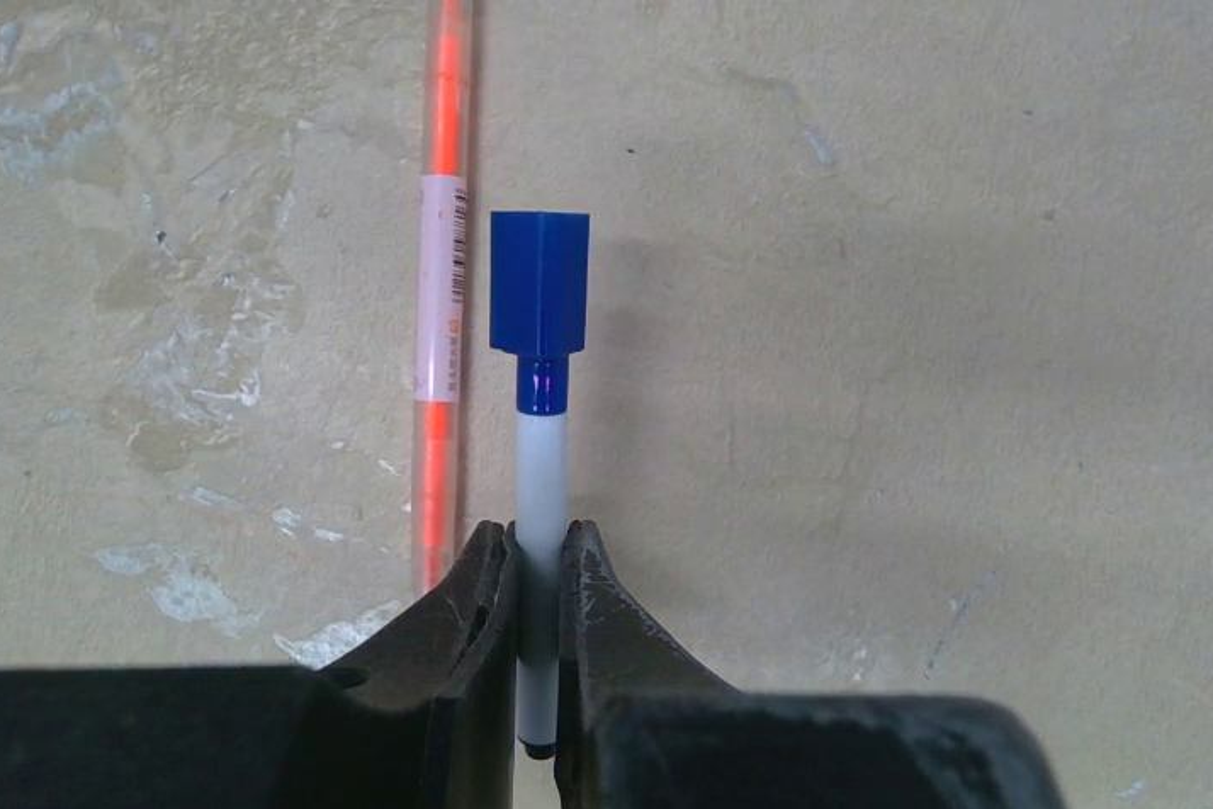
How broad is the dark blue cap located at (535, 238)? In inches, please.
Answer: Approximately 0.6 in.
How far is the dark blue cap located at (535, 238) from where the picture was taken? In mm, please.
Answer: Approximately 113 mm.
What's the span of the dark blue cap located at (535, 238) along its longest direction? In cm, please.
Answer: Approximately 3.2 cm.
